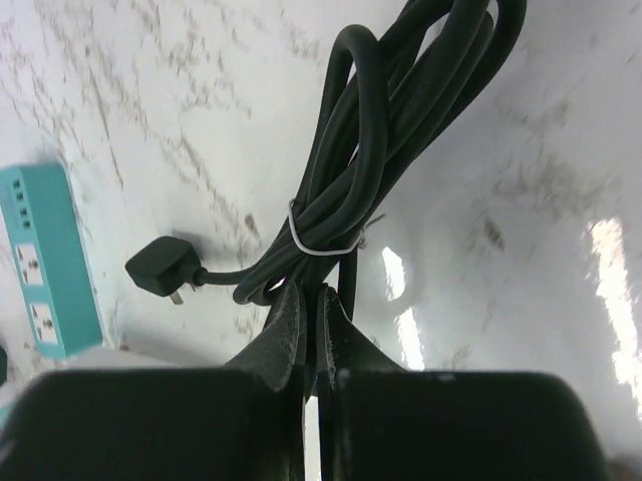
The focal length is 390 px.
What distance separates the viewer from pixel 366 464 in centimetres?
3.0

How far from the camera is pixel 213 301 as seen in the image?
255mm

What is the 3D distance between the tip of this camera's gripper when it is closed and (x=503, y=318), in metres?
0.08

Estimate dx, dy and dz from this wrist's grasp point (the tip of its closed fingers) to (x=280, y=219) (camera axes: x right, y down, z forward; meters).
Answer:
(-0.019, -0.033, 0.067)

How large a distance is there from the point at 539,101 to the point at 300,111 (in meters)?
0.11

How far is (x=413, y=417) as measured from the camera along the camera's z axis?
3.2 centimetres

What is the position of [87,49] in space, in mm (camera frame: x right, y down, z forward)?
(-163, -135, 273)

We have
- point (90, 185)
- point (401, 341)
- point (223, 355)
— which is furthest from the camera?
point (90, 185)

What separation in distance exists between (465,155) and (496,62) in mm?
51

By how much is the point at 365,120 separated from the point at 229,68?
14.6 cm

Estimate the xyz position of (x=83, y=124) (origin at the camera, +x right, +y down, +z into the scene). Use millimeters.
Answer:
(-177, -88, 291)

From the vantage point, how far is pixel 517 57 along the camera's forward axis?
0.479 ft

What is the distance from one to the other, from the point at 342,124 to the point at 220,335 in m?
0.19

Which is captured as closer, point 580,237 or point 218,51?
point 580,237

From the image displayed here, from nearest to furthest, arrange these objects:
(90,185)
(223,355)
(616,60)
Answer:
(616,60), (223,355), (90,185)

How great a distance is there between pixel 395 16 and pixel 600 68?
0.263ft

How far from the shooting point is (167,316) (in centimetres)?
28.3

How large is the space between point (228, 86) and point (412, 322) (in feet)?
0.52

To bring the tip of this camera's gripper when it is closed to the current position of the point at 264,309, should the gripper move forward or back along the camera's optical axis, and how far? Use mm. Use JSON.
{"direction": "forward", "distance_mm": 84}

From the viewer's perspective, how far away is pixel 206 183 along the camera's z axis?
23.9cm

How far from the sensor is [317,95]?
19.0 cm

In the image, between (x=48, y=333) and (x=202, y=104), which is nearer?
(x=202, y=104)

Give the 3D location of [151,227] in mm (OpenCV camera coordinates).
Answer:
(-117, -10, 273)

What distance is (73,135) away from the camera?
0.984 feet

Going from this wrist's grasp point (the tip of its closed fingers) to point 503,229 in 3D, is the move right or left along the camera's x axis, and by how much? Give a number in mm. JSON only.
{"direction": "right", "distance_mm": 77}

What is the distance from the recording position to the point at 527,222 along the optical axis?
0.508 feet

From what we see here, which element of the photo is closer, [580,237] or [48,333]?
[580,237]
